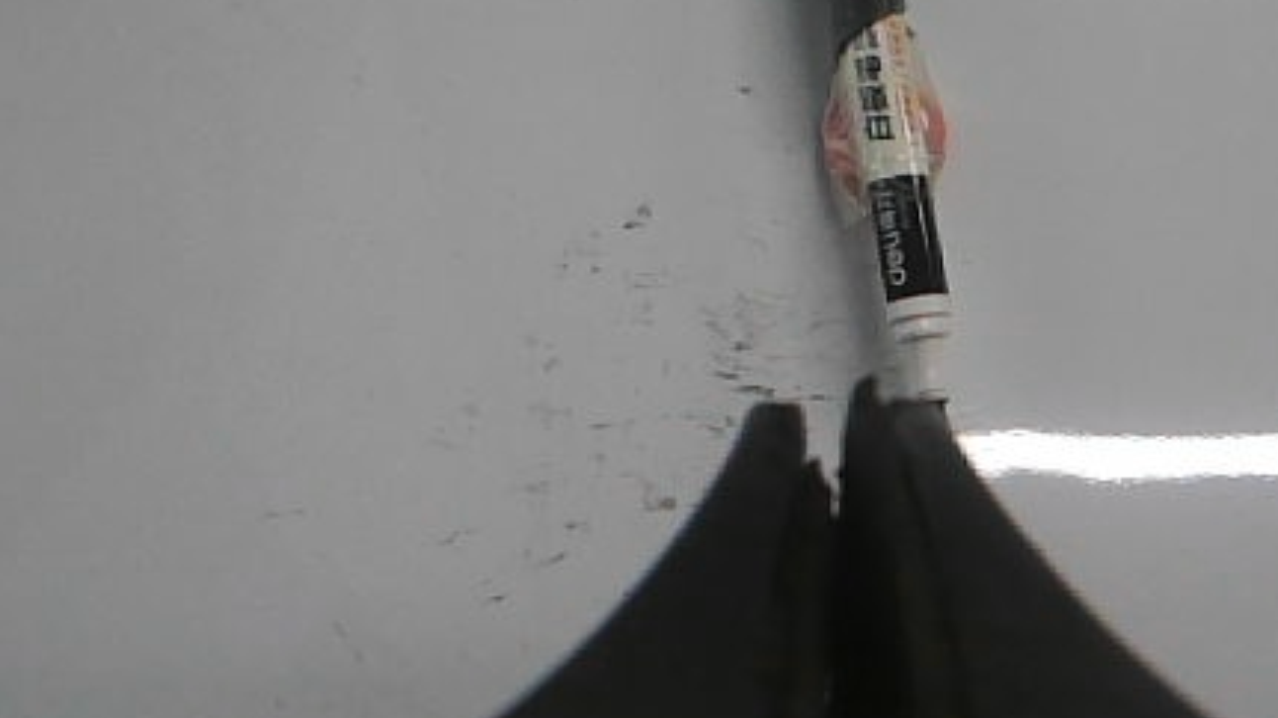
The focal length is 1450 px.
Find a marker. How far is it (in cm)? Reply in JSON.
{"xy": [885, 129], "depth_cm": 33.0}
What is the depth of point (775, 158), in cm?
35.6
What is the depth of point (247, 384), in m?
0.341
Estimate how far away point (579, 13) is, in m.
0.364
